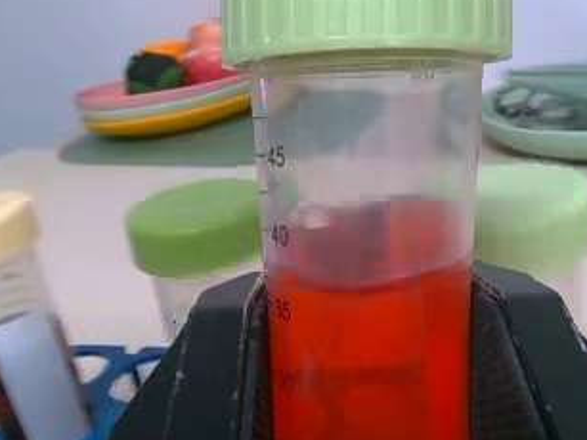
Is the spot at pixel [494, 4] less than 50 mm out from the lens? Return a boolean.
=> False
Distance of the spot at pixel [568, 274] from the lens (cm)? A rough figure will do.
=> ~14 cm.
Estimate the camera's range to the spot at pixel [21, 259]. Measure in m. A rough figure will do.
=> ~0.20 m.
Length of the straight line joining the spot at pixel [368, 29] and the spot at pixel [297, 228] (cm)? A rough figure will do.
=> ~2 cm.
